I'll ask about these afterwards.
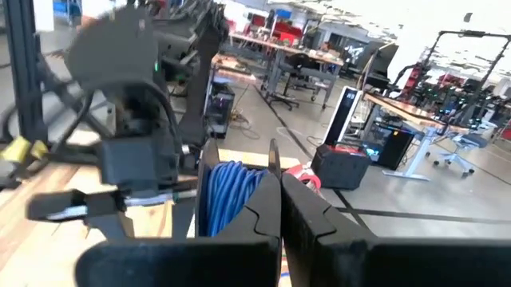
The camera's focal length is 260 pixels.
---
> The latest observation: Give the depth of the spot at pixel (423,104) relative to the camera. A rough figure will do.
11 ft
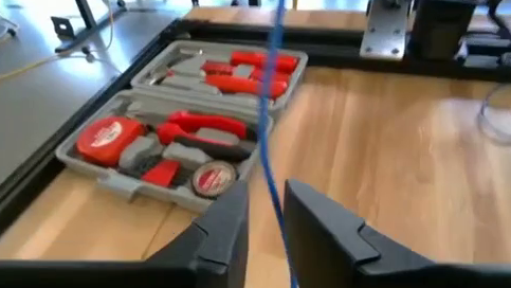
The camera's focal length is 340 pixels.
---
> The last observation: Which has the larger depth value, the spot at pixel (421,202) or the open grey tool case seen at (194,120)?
the open grey tool case seen at (194,120)
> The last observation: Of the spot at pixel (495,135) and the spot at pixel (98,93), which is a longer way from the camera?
the spot at pixel (98,93)
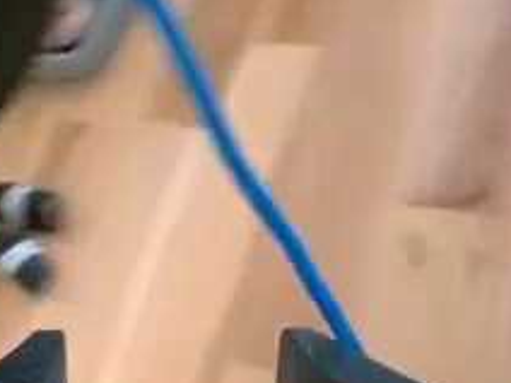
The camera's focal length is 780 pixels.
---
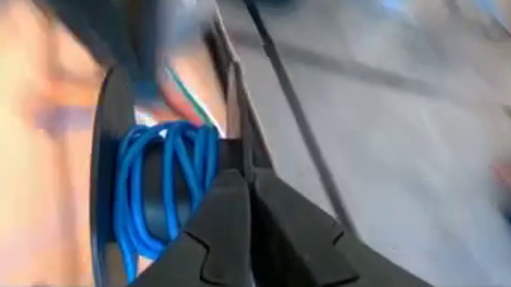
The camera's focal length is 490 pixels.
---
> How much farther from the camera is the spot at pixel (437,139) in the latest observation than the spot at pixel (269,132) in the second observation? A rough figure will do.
8 ft
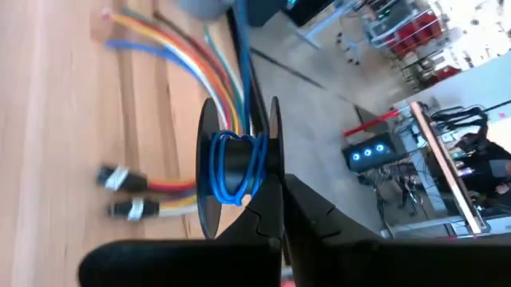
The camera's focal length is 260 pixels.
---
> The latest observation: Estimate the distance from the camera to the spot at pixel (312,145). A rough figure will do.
8 ft
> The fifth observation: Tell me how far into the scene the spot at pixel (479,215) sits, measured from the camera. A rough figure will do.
7 ft
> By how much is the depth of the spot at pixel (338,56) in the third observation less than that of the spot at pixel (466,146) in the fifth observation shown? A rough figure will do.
7 ft
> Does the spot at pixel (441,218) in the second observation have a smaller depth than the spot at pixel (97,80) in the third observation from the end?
yes
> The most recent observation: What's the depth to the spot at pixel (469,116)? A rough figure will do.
8 ft
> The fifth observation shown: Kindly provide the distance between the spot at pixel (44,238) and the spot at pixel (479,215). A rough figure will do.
9 ft
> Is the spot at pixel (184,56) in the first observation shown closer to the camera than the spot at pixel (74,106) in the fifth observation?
no
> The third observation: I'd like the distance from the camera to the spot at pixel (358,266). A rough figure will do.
1 ft
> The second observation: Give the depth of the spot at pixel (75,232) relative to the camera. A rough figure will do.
1 ft
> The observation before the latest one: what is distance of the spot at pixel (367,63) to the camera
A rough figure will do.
9 ft
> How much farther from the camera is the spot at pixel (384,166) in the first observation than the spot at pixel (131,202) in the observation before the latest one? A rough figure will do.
10 ft
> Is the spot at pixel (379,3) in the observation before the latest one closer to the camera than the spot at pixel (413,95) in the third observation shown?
no
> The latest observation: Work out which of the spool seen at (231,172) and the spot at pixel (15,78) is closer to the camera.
the spool seen at (231,172)
